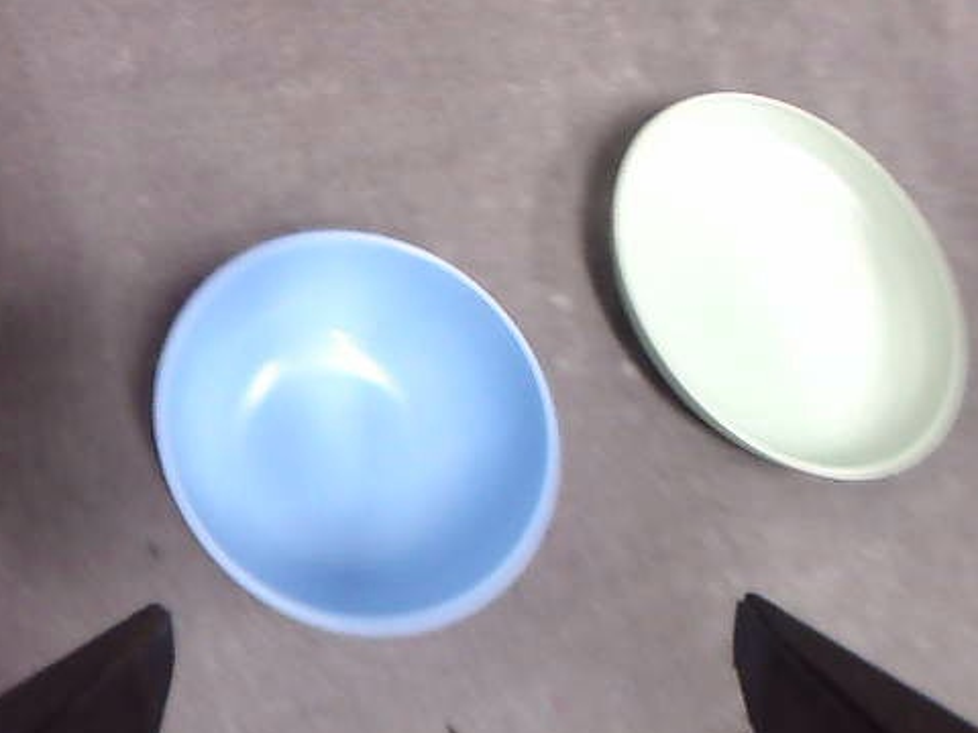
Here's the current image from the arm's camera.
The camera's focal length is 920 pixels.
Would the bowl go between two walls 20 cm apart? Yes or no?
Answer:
yes
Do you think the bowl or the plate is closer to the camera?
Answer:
the bowl
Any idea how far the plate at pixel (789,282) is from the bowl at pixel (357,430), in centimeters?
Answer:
24.9 cm
